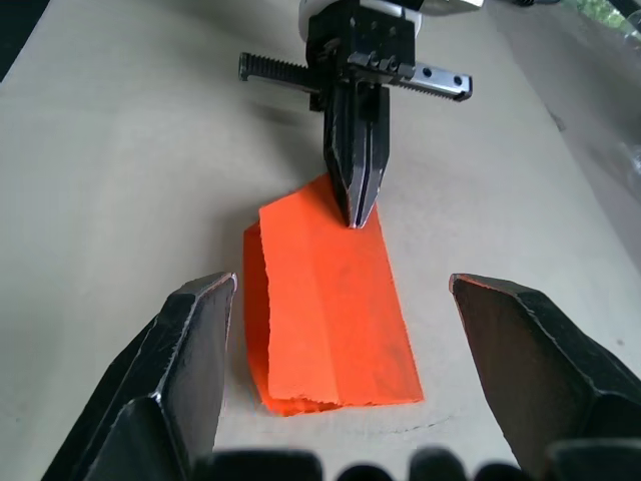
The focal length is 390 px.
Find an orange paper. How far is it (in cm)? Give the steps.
Location: (328, 345)
Endpoints: (289, 196), (342, 405)
Size in pixels = √((342 - 289)² + (405 - 196)²) = 216 px
Physical size ≈ 9.4 cm
Distance = focal length · physical size / size in pixels = 390 · 9.4 / 216 = 17.0 cm
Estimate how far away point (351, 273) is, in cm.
18.0
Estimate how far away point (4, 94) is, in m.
0.162
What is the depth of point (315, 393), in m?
0.140
